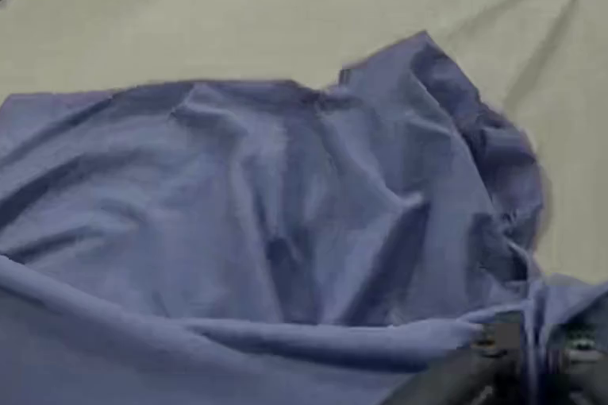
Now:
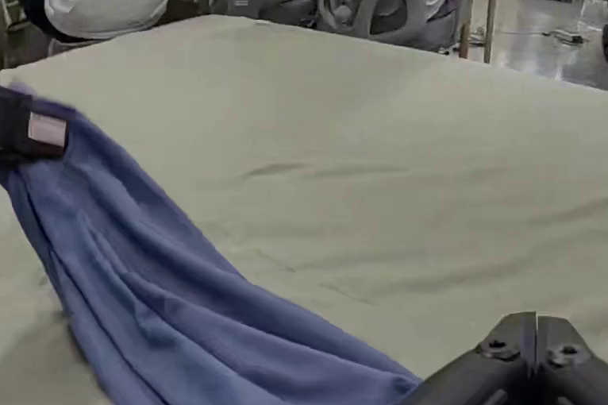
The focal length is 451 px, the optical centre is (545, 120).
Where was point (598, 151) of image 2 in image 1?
[359, 11]
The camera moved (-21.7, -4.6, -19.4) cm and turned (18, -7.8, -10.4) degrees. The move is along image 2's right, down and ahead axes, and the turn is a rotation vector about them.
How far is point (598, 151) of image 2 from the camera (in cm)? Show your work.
Match in image 1: (359, 11)
Lens distortion: too large to triangulate
Estimated depth ~ 71.4 cm
